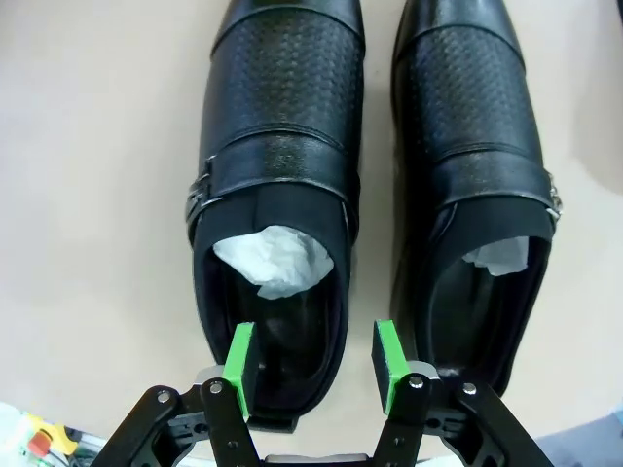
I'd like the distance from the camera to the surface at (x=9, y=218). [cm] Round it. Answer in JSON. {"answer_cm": 22}
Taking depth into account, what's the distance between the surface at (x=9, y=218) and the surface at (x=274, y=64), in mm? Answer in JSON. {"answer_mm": 262}
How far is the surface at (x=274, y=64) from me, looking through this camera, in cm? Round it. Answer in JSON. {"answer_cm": 15}
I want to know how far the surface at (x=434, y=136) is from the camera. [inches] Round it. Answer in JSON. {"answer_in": 6}
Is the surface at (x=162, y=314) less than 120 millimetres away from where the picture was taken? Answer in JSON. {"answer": false}
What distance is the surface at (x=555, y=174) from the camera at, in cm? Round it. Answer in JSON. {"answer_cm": 22}
